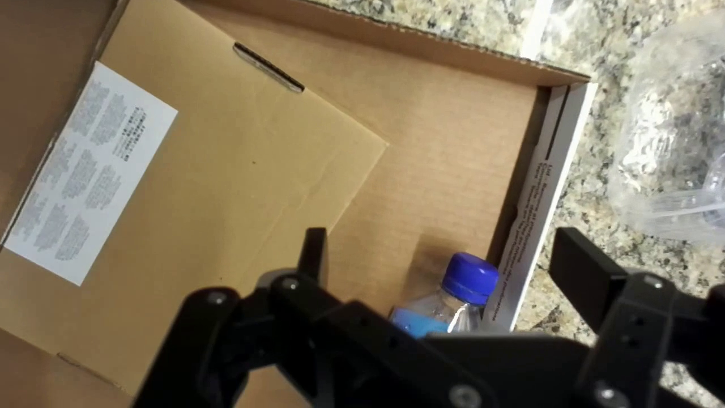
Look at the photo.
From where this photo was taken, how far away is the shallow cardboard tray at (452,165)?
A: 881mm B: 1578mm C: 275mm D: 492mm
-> C
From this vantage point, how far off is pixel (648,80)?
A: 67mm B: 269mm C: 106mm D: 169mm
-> B
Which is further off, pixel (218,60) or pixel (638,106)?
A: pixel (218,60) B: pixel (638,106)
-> B
